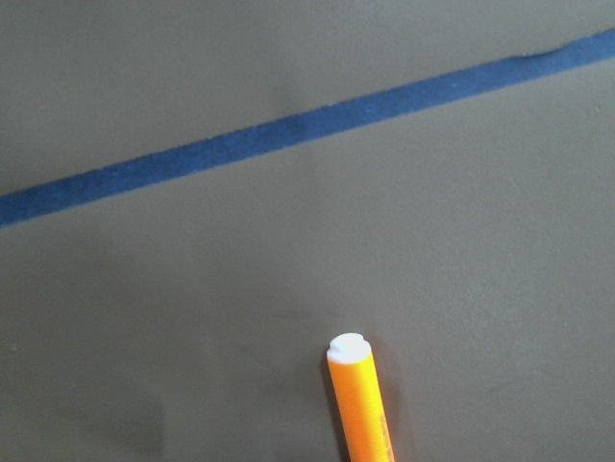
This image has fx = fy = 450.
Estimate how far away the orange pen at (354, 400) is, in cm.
16.4
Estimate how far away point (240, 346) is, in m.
0.163
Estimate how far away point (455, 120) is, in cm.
16.3
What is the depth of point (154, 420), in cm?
16.2
